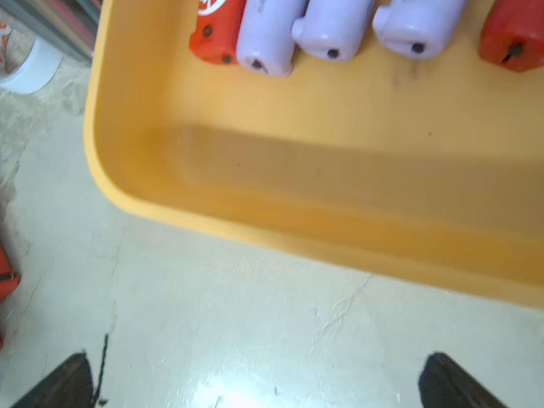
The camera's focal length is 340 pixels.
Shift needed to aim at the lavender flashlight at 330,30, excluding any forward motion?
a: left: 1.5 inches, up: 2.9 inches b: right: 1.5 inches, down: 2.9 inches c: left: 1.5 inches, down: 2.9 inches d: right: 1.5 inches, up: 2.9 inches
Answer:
d
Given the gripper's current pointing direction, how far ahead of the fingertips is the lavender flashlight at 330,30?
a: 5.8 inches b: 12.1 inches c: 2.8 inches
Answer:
a
